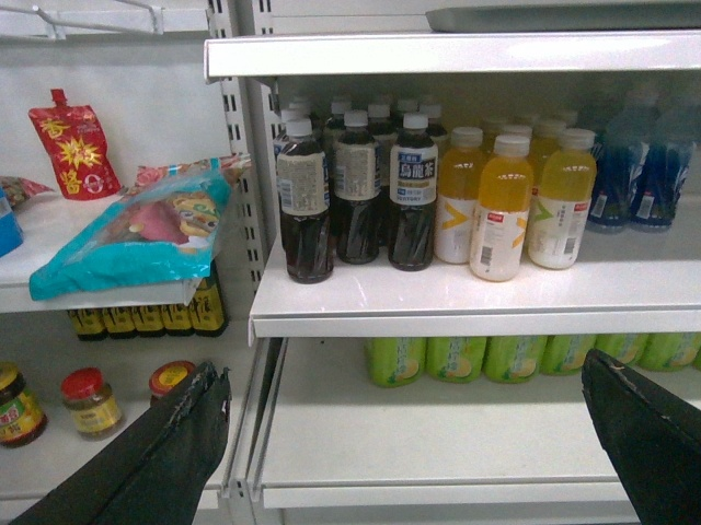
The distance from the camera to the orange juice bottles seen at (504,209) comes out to 54 cm.
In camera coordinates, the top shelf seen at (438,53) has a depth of 39 cm.
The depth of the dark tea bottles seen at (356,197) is 60 cm.
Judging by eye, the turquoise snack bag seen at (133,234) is 53 cm from the camera.
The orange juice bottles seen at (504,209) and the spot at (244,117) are 49 cm apart.
